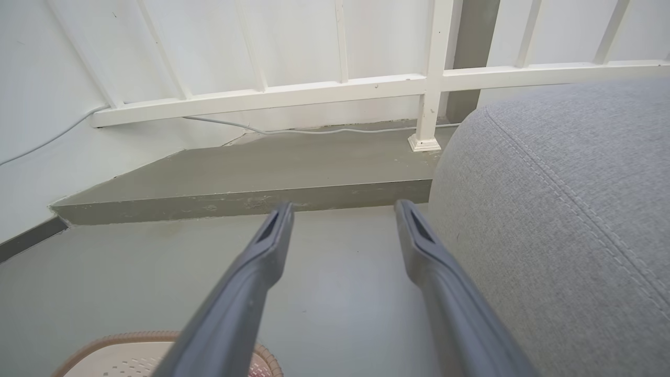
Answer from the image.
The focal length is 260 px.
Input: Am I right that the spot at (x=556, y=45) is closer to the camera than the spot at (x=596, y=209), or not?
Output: nope
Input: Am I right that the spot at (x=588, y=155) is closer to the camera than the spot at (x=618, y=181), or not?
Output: nope
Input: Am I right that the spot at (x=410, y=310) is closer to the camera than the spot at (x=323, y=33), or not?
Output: yep
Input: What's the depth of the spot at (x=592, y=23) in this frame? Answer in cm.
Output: approximately 55.7 cm
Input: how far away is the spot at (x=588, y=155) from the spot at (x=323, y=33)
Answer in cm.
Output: approximately 73.8 cm
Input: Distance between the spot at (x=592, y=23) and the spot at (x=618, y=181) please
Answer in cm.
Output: approximately 69.3 cm
